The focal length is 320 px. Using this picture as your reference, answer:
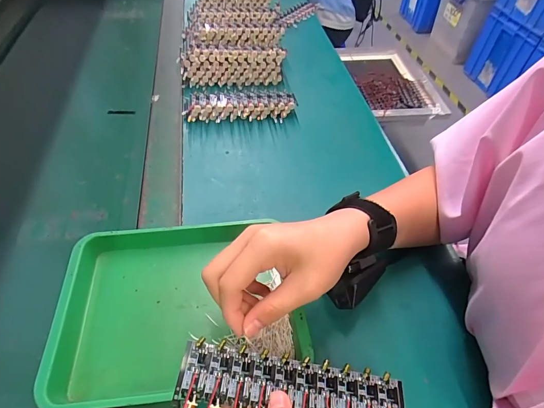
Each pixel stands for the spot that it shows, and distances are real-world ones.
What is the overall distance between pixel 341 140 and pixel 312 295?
0.332 m

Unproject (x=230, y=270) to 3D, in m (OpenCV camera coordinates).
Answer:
(-0.029, 0.047, 0.219)

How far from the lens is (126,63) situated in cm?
69.9

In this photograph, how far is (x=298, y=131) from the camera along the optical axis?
20.03 inches

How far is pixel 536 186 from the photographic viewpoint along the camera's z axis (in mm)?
199

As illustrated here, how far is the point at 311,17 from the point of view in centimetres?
77.3

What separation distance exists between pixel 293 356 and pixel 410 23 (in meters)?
2.763

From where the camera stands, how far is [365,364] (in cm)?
28.4

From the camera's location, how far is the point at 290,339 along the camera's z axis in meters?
0.278

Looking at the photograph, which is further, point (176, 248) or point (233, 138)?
point (233, 138)

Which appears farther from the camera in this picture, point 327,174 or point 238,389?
point 327,174

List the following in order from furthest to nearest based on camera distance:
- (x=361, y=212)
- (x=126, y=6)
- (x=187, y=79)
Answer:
(x=126, y=6)
(x=187, y=79)
(x=361, y=212)

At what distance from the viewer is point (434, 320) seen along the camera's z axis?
30.7 centimetres

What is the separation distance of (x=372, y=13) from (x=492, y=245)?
1.349 metres

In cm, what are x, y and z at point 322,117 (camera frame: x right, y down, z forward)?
(8.1, -13.7, 54.1)

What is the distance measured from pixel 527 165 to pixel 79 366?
1.190 feet

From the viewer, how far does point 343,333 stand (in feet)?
0.973

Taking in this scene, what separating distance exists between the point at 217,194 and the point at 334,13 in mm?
1101

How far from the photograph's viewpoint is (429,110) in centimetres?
96.3

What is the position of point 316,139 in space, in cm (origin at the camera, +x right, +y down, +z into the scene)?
(6.6, -9.5, 50.0)

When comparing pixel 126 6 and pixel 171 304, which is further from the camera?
pixel 126 6

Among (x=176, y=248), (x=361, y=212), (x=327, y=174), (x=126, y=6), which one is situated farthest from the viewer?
(x=126, y=6)

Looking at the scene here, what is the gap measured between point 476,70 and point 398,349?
215.9cm
